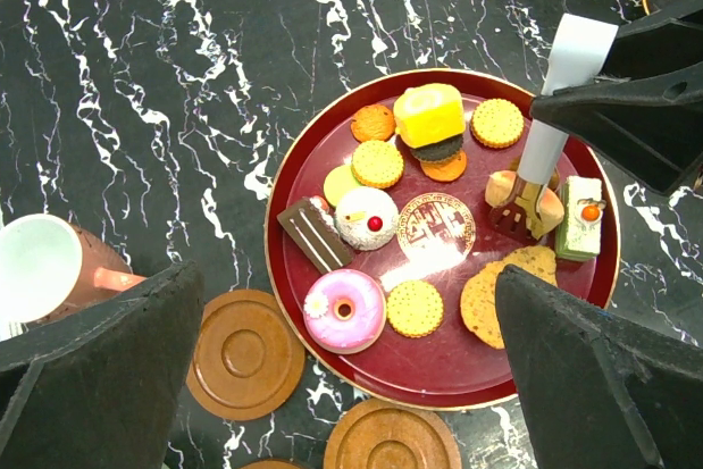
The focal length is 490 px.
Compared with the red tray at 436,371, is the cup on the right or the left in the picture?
left
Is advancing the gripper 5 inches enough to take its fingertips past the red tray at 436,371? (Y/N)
Y
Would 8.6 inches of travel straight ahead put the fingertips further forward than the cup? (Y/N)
Y
